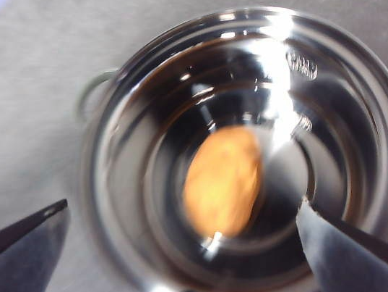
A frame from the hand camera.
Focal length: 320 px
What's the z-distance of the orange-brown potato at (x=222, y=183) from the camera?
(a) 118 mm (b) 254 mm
(b) 254 mm

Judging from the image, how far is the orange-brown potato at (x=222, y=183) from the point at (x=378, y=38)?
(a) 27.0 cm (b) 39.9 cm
(a) 27.0 cm

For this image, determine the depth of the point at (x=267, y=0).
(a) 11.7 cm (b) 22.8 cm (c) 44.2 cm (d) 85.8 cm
(c) 44.2 cm

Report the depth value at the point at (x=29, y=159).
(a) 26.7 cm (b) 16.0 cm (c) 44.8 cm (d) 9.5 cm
(c) 44.8 cm

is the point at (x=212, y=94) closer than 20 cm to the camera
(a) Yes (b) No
(b) No

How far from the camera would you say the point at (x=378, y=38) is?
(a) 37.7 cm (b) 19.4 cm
(a) 37.7 cm

